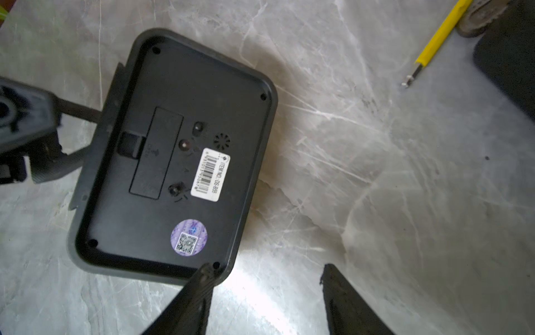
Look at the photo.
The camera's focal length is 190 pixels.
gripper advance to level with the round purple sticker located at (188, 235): 1.3 in
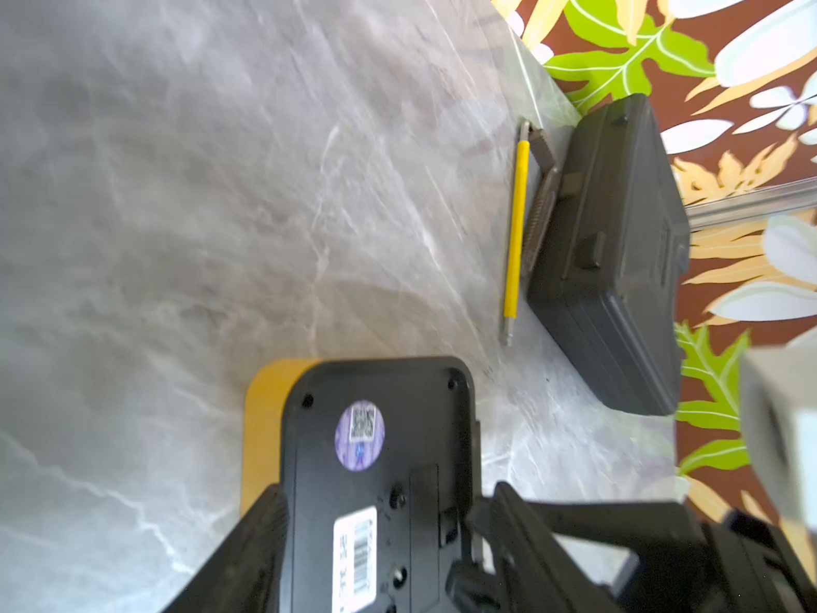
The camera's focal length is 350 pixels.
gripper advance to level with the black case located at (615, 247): 7.2 in
